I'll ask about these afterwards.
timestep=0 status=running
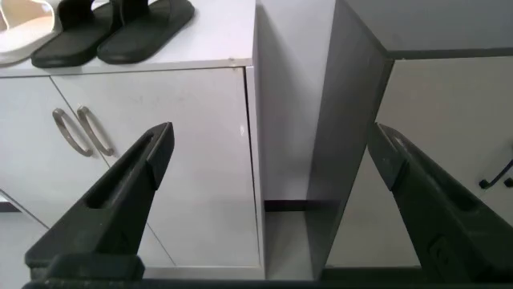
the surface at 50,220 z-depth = 57.1 cm
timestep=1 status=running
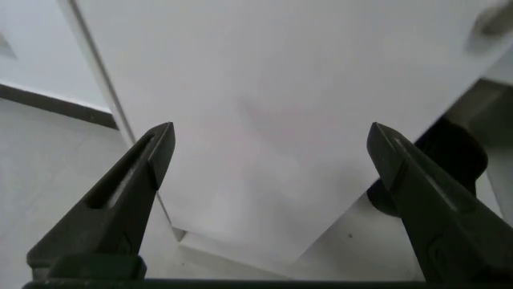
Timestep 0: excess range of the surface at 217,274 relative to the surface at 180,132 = 35.5 cm
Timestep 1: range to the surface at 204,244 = 67.0 cm
